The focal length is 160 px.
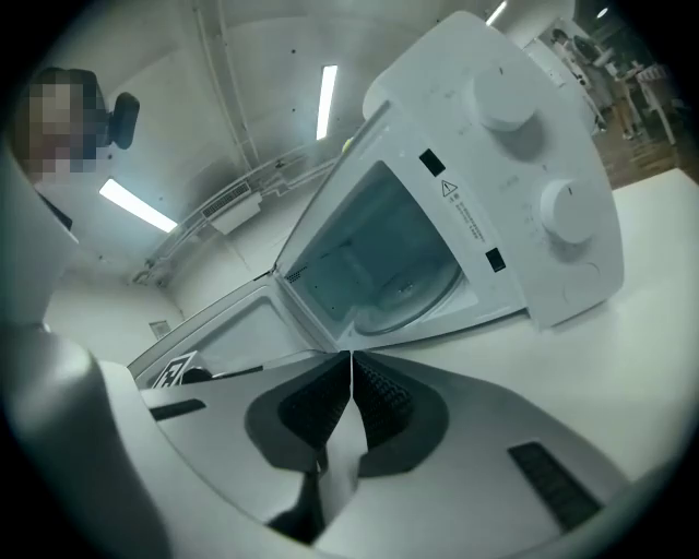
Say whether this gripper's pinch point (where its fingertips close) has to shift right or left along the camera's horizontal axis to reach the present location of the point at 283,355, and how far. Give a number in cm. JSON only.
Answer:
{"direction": "left", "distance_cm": 12.3}

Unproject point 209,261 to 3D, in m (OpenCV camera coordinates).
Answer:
(-3.301, -0.374, 3.139)

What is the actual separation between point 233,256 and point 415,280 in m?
4.143

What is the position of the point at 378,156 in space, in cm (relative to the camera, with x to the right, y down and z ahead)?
(2.6, -11.6, 13.6)

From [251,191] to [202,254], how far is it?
1.896 m

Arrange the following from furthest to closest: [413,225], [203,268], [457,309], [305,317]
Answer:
[203,268]
[413,225]
[305,317]
[457,309]

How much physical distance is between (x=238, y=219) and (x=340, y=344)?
4.110 meters

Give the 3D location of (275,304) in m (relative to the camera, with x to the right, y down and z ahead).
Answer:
(-0.150, 0.053, 0.310)

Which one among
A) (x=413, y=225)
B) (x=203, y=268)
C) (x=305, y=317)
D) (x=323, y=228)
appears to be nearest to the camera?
(x=323, y=228)

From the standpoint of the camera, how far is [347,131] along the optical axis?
3.027 meters

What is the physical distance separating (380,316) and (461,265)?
19.0cm

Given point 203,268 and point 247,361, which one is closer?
point 247,361

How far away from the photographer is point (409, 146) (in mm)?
119

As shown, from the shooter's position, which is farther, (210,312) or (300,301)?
(300,301)

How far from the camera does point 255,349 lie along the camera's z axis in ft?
0.861

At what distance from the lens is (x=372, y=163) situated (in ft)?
0.467

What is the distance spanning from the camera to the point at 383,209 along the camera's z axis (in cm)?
41.8

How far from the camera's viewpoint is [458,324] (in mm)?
173

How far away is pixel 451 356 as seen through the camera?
6.94 inches

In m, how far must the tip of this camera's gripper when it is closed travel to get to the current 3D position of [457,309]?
0.143

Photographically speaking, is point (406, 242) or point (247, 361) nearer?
point (247, 361)

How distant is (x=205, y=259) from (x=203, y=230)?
0.664 metres

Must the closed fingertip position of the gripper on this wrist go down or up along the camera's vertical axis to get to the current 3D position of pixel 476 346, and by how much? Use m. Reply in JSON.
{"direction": "down", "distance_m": 0.028}

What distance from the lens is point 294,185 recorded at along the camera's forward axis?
3456mm

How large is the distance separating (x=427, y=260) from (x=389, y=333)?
9.52 inches

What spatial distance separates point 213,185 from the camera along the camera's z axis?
2505mm

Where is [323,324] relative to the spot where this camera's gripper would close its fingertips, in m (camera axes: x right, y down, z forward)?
(-0.052, 0.049, 0.238)
